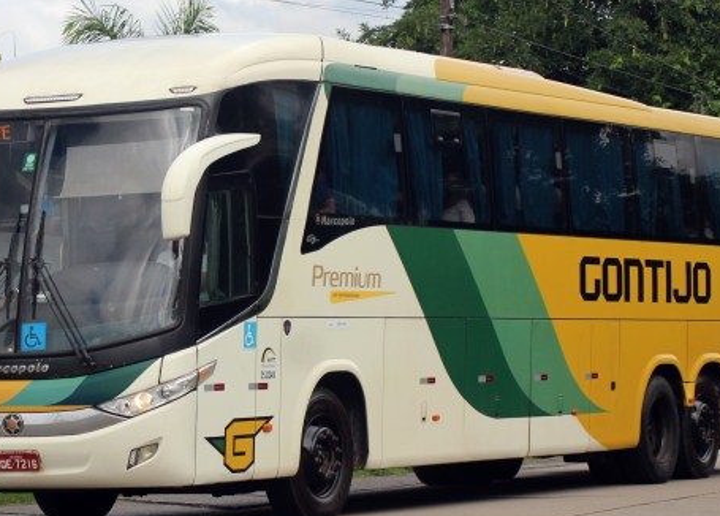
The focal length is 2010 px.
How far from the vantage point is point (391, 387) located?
648 inches

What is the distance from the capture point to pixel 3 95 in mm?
14975

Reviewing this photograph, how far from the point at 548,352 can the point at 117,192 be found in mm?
5981

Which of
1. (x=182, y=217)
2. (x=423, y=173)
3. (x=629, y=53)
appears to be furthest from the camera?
(x=629, y=53)

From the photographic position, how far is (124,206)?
558 inches

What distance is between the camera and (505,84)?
1858cm

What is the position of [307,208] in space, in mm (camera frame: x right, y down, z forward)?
(-397, -379, 15250)

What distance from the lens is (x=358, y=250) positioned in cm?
1592

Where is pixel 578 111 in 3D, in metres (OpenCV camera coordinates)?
(2.14, -1.43, 19.71)

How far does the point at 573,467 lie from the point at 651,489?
4.29m

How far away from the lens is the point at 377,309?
53.3 feet

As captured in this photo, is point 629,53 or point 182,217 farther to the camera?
point 629,53

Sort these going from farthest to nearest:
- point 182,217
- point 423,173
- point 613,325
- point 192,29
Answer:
point 192,29 > point 613,325 > point 423,173 > point 182,217

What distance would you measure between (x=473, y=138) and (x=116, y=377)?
5.18 meters

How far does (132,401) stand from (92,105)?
7.44 ft

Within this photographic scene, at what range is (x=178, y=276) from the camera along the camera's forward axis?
1399 centimetres

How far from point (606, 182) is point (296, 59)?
17.7 feet

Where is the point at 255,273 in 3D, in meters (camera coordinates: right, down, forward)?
(-0.77, 0.11, 14.71)

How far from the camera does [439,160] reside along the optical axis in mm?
17185

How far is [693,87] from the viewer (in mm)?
50831

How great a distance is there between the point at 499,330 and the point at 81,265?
5159mm

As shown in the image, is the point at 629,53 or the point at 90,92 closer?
the point at 90,92

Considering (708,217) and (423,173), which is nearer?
(423,173)
